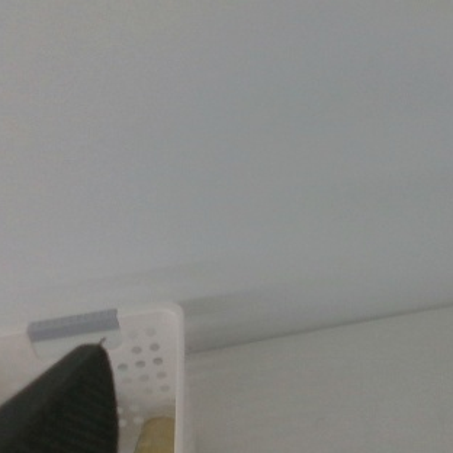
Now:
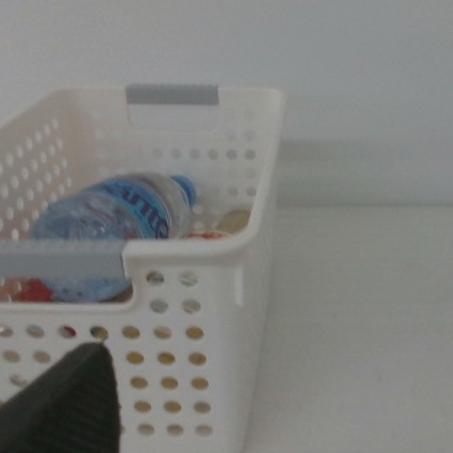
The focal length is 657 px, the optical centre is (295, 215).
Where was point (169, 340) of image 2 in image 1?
out of view
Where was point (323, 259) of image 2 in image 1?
[238, 417]
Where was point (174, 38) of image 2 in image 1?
[64, 240]
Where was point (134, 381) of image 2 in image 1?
out of view
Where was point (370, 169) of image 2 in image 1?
[269, 302]
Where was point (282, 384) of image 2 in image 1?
out of view
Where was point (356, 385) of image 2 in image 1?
out of view
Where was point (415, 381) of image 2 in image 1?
out of view
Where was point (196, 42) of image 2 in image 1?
[86, 240]
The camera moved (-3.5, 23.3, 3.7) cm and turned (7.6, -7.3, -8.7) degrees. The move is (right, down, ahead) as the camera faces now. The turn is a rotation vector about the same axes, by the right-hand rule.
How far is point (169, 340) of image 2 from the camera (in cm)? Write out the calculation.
Match in image 1: out of view, so can't triangulate
Depth ~ 30.2 cm
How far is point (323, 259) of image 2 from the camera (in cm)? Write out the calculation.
Match in image 1: (238, 417)
Lens distortion: small
Corrected for the turn = (238, 417) rotated by (-7.6, 7.3, 8.7) degrees = (283, 510)
Parallax in y = 510 - 259 = 251 px
Pixels from centre = 510 - 215 = 295 px
Depth = (focal length * move down - pixels from centre * move ahead) / parallax = (657 * 23.3 - 295 * 3.7) / 251 = (15308.1 - 1091.5) / 251 = 14216.6 / 251 = 56.6 cm
